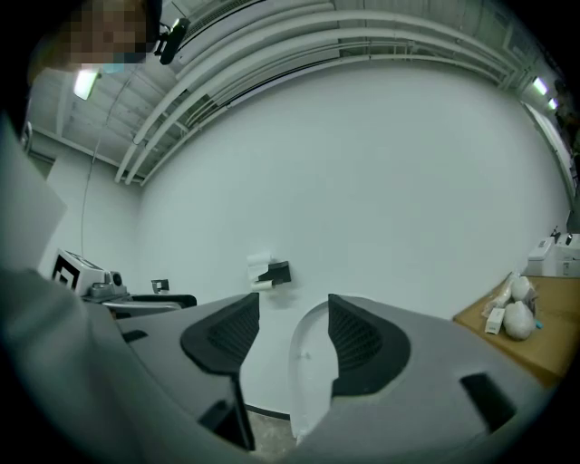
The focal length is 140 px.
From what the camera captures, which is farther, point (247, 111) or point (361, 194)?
point (247, 111)

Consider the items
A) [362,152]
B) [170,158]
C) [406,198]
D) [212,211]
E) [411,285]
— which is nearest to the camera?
[411,285]

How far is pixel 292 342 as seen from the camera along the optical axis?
33.1cm

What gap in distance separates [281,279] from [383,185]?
632 millimetres

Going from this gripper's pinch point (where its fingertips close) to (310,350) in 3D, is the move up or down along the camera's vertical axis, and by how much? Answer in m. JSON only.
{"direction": "down", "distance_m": 0.332}

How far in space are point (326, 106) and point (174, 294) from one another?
5.959 feet

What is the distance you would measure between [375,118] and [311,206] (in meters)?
0.68

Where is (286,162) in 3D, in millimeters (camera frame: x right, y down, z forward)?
(-25, -354, 722)

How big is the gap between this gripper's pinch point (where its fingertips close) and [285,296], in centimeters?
56.0

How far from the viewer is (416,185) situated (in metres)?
0.49

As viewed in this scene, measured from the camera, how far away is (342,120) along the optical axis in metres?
0.67

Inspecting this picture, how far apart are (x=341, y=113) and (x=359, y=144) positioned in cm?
28.2

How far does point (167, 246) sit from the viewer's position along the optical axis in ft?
3.17

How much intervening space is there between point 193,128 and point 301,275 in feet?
5.69

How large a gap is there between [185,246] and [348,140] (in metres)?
1.29

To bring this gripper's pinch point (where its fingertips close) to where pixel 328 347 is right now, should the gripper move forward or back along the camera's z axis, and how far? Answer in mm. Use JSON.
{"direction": "forward", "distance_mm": 220}

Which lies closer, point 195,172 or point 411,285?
point 411,285

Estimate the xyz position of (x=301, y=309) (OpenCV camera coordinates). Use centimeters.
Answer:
(4.5, 38.0, 56.1)

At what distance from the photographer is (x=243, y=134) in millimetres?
894

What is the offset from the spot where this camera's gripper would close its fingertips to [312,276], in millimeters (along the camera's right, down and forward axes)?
(99, 172, 469)

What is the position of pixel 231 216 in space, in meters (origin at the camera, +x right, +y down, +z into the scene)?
(-0.355, -0.058, 0.771)

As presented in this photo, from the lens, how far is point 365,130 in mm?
615

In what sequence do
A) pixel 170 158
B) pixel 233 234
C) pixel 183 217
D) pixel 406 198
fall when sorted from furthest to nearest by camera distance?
pixel 170 158 → pixel 183 217 → pixel 233 234 → pixel 406 198

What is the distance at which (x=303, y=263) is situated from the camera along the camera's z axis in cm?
59.9

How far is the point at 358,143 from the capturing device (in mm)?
615

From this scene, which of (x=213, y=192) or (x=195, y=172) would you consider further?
(x=195, y=172)

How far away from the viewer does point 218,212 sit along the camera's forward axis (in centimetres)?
80.9
